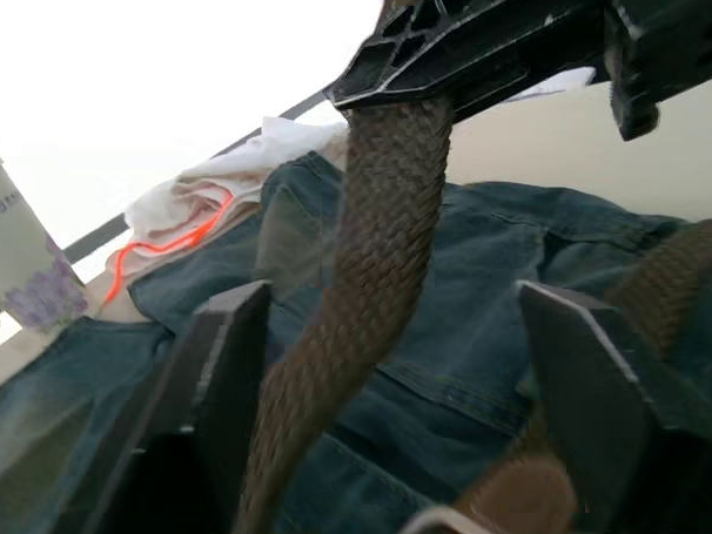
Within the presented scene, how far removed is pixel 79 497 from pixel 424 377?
0.585 ft

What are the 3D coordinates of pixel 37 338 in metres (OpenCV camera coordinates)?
(-0.304, 0.068, 0.439)

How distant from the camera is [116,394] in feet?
0.978

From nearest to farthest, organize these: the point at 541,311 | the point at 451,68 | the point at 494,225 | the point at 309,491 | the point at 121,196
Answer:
the point at 541,311 → the point at 451,68 → the point at 309,491 → the point at 494,225 → the point at 121,196

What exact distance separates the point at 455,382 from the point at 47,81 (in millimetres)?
812

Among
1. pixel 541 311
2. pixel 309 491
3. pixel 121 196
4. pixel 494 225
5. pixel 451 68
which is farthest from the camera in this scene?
pixel 121 196

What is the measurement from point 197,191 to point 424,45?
528 mm

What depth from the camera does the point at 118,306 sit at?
455mm

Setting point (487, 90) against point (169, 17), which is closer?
point (487, 90)

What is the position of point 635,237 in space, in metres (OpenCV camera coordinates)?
(0.148, -0.015, 0.242)

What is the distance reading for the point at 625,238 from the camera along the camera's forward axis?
24.4 centimetres

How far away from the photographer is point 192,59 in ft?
2.949

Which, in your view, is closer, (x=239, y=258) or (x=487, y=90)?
(x=487, y=90)

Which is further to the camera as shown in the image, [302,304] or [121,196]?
[121,196]

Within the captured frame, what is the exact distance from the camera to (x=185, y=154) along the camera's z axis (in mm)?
872

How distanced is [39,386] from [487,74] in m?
0.395

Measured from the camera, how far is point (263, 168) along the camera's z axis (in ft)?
1.926

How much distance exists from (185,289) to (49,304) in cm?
16.3

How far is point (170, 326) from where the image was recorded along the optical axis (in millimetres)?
338

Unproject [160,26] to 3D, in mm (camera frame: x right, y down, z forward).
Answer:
(-364, -448, 859)

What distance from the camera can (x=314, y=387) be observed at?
0.403 ft

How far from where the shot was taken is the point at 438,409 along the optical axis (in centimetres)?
19.7

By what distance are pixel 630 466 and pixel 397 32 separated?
113mm
